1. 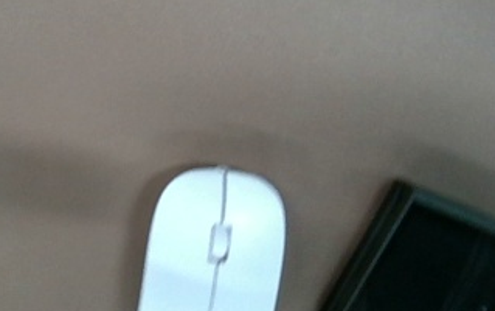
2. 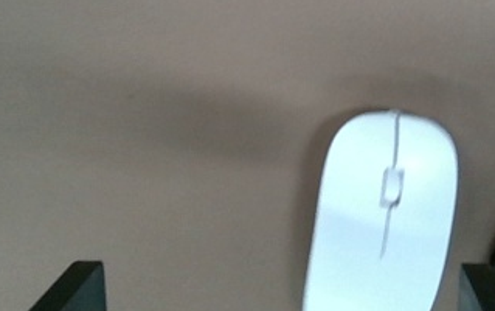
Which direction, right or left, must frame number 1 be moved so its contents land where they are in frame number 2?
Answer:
Right.
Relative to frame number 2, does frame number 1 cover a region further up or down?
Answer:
Up.
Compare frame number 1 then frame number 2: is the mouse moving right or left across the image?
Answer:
Right.
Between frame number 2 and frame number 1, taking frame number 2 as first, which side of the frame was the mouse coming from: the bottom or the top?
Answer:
The top.
